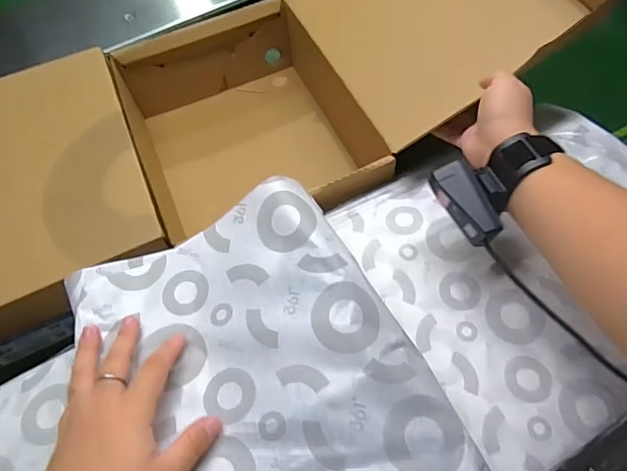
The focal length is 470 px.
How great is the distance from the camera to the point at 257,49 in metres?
0.669

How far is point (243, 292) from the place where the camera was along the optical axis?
0.354m

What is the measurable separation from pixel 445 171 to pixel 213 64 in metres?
0.410

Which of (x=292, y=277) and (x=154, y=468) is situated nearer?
(x=154, y=468)

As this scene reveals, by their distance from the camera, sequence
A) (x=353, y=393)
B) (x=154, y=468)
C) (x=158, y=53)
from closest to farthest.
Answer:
(x=154, y=468), (x=353, y=393), (x=158, y=53)

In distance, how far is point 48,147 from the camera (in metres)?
0.520

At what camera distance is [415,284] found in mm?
433

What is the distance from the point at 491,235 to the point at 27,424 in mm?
410

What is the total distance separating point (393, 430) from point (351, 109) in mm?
364

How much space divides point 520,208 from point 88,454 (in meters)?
0.333

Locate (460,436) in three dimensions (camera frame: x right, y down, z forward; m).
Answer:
(0.091, 0.123, 0.295)

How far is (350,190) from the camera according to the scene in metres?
0.493

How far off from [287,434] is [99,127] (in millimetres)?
402

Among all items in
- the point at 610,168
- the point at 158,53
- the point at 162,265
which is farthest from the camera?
the point at 158,53

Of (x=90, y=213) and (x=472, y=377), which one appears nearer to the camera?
(x=472, y=377)

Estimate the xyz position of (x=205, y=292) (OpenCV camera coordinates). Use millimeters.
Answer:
(-82, 43, 364)

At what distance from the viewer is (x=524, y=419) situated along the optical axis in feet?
1.219

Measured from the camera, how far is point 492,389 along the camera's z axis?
38.5 centimetres

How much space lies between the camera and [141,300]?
0.367 metres

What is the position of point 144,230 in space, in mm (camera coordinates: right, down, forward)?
(-166, -6, 471)

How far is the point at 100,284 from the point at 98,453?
0.132 metres

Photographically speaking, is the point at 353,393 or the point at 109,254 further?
the point at 109,254

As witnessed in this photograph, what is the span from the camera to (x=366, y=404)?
303 mm
